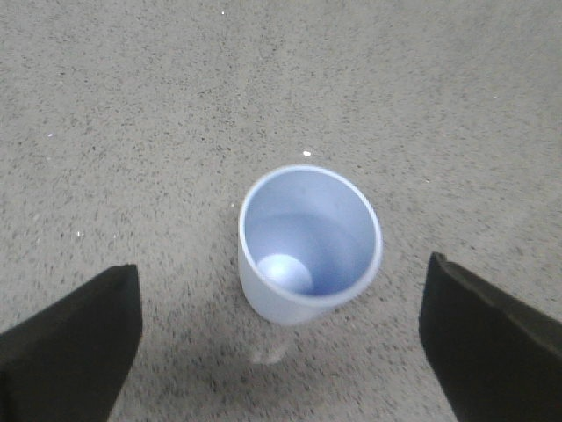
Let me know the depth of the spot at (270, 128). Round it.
about 39 cm
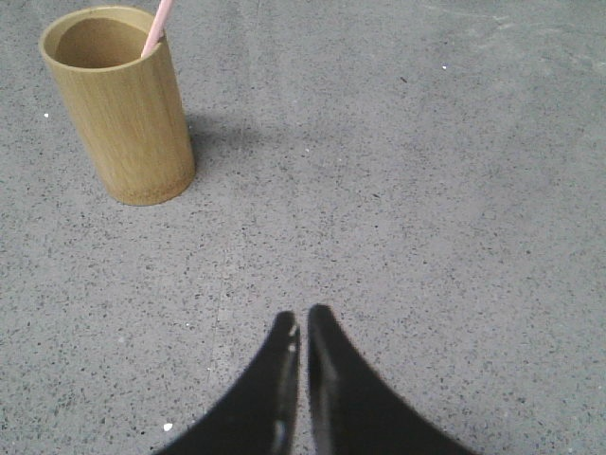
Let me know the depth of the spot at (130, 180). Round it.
about 36 cm
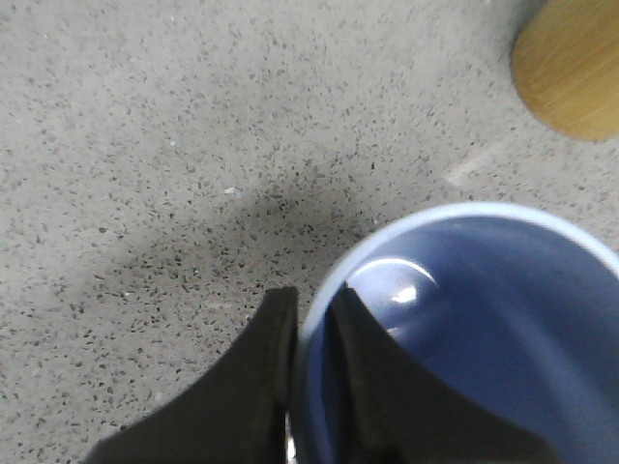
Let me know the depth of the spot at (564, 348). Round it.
about 13 cm
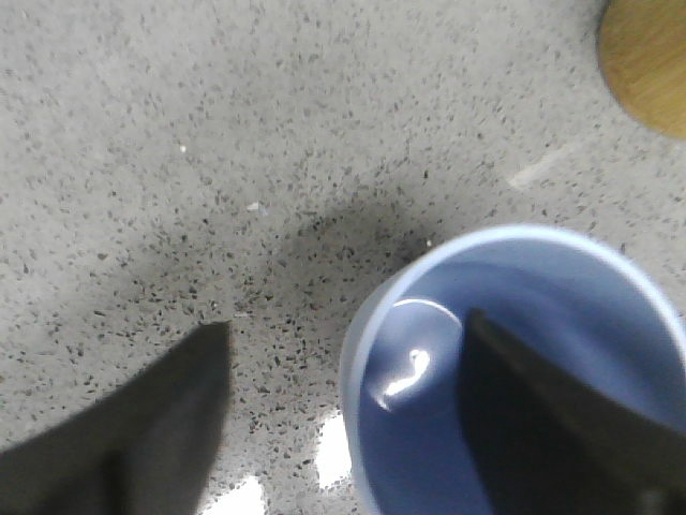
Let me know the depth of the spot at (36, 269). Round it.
about 19 cm
